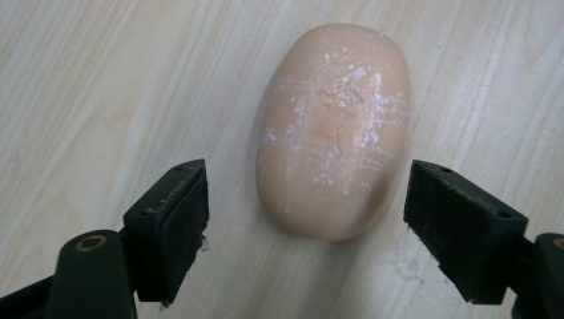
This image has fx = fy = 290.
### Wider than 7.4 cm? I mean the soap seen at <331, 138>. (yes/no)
No

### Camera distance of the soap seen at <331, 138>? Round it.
11 cm

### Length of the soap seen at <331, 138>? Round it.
9 cm

